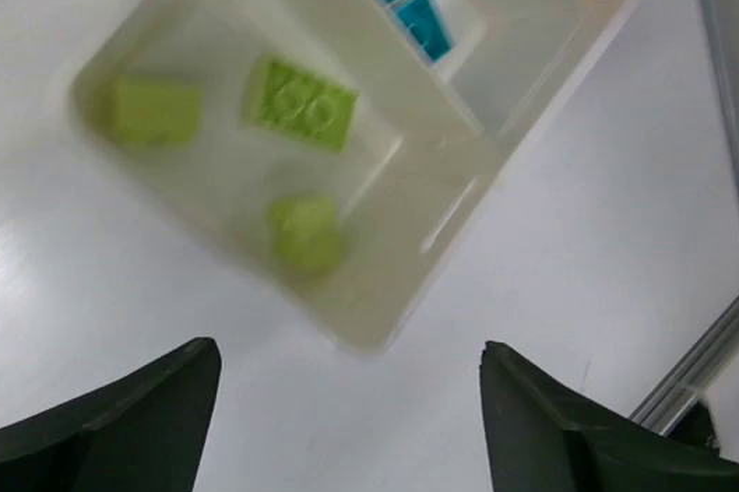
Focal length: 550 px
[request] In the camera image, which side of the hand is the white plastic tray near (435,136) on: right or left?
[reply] right
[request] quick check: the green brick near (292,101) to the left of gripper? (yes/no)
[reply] yes
